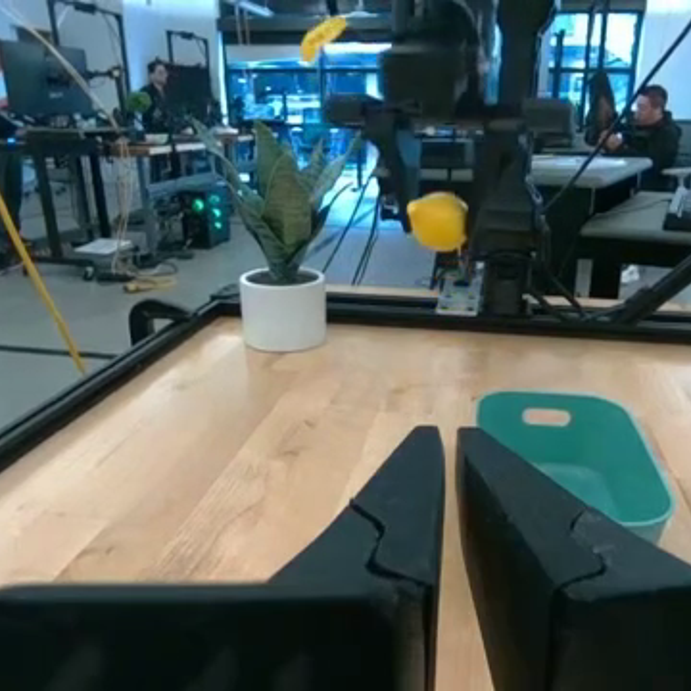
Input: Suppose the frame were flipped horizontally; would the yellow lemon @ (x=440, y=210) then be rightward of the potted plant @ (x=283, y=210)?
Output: no
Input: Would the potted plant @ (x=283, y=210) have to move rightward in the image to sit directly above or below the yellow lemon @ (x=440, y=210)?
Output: yes
